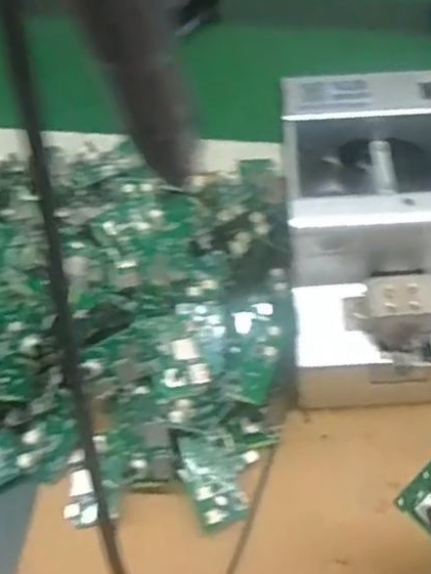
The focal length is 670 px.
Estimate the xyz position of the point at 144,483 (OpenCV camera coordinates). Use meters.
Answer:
(-0.042, 0.119, 0.449)

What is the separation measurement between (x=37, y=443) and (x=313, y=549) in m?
0.189

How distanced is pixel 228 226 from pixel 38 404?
0.574 ft

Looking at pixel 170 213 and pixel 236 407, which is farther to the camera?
pixel 170 213

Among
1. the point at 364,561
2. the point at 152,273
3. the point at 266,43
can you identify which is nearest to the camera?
the point at 364,561

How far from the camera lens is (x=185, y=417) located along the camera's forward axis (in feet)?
1.437

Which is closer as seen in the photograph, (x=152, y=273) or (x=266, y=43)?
(x=152, y=273)

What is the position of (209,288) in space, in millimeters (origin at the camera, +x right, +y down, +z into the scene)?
(-3, -1, 473)

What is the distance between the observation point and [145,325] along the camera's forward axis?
0.468m

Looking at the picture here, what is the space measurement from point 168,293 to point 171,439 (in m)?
0.101

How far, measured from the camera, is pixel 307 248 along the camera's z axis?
0.392 metres

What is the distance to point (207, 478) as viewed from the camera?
1.466ft

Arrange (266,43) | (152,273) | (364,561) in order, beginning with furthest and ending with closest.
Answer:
(266,43) > (152,273) > (364,561)

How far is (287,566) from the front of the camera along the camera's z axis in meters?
0.420

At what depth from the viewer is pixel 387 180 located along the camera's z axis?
0.404 meters

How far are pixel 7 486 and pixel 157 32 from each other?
35.4 cm

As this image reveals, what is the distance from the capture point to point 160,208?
532mm

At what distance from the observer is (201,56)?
2.423 ft

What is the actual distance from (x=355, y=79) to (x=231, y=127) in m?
0.357

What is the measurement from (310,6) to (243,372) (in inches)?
17.91

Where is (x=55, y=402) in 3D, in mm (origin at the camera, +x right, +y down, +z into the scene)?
(-102, 73, 473)

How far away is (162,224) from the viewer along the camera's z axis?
51.6 cm
